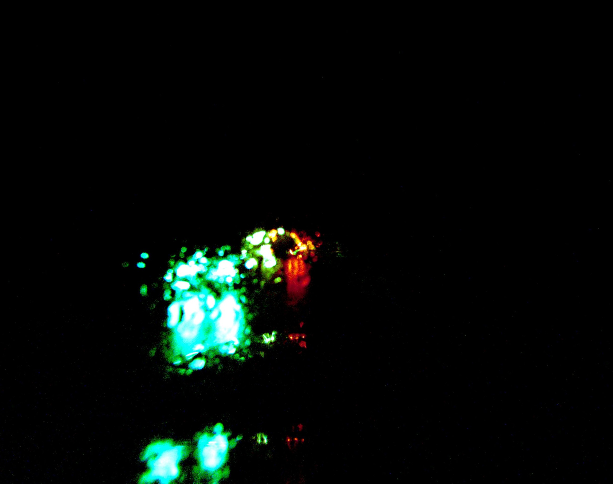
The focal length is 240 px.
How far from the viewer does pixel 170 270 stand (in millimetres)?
12897

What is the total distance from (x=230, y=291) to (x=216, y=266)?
81.3 inches

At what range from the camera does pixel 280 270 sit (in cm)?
1339

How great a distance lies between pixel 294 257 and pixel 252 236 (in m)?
56.9

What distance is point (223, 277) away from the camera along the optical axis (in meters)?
9.35

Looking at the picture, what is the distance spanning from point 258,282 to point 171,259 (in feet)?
22.1

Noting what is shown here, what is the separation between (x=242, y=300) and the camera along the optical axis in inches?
256

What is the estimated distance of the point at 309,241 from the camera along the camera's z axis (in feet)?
182

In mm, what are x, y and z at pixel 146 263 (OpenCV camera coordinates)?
(-7342, 1002, 10892)

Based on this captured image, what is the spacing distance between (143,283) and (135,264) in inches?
55.9

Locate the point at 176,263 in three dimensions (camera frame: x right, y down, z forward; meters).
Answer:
(-7.49, 1.21, 13.58)

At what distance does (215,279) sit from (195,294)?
6.32ft

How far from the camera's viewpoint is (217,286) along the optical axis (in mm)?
9287

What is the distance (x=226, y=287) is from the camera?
29.8 ft

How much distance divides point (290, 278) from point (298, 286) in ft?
6.17

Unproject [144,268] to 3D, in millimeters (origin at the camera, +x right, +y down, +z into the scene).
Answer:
(-7357, 1168, 10727)

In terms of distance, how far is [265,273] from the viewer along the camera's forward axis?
12543mm

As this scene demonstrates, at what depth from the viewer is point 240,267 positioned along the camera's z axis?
386 inches
